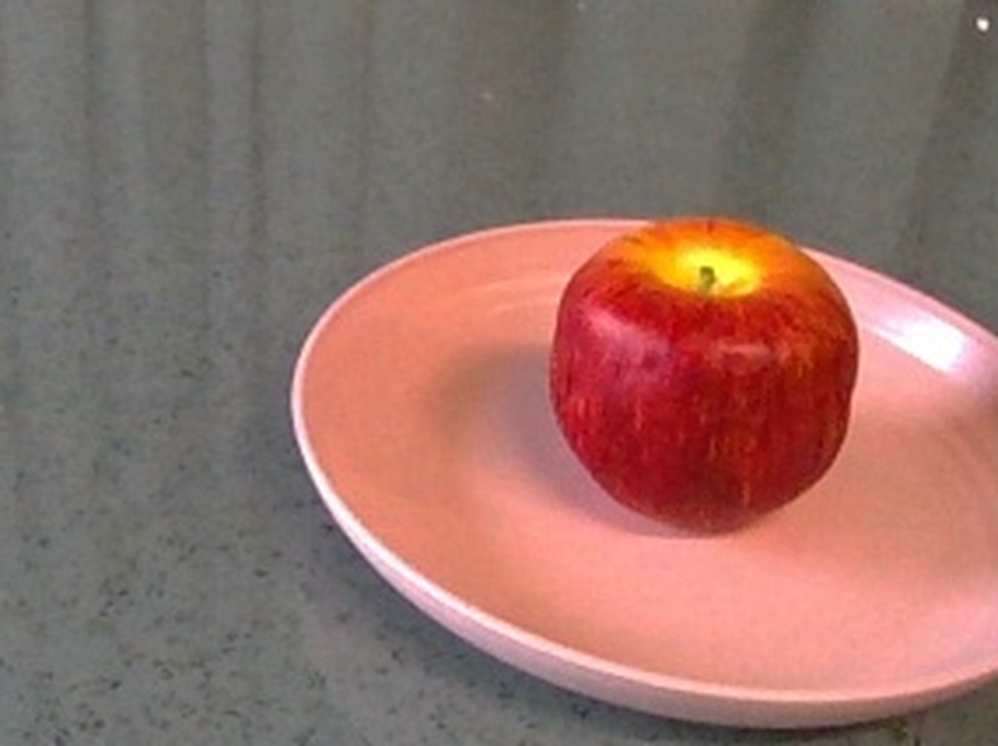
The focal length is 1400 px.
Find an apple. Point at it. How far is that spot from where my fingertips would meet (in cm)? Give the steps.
Where the fingertips would meet: pixel (440, 584), depth ≈ 10.2 cm
Apple: pixel (705, 369), depth ≈ 30.2 cm
Ahead = object depth − fingertip depth = 30.2 − 10.2 = 20.0 cm
Right of the fingertips ≈ 7.5 cm
Down from the fingertips ≈ -0.4 cm
Distance = √(ahead² + right² + down²) = √(20.0² + 7.5² + (-0.4)²) = 21.4 cm
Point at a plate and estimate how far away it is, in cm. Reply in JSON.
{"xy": [425, 485], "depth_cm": 34.9}
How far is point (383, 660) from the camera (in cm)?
30.3
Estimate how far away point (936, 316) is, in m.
0.39
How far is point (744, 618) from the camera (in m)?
0.31
